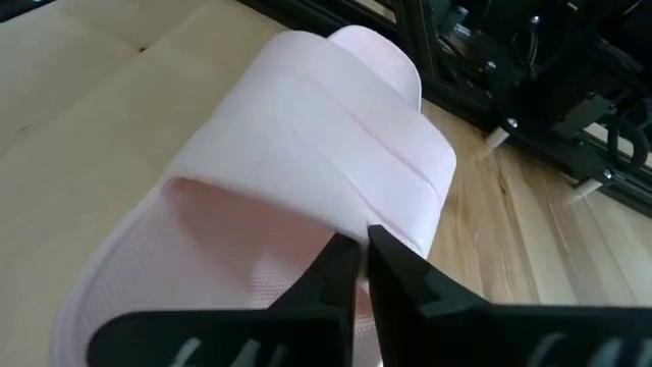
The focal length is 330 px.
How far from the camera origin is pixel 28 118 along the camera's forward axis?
14.3 centimetres

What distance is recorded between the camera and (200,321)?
35 mm

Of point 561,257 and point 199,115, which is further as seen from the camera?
point 561,257

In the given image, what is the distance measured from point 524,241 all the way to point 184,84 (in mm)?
237

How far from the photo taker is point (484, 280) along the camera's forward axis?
185 mm

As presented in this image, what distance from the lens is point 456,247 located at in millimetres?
193

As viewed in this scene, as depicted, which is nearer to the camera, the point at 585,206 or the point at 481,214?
the point at 481,214

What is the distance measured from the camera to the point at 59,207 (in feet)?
0.404

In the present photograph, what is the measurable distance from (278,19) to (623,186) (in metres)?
0.357

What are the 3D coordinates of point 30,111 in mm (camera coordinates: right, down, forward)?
(-134, -32, 145)

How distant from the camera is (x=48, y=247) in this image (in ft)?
0.372

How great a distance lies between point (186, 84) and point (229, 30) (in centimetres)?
7.7

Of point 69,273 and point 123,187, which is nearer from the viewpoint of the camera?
point 69,273

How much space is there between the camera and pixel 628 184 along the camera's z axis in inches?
12.53

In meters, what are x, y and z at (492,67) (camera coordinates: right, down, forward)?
(0.163, -0.119, 0.334)

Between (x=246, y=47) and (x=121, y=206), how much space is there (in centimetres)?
15.1

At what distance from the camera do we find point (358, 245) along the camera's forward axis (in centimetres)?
9.0

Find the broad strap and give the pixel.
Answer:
(336, 152)
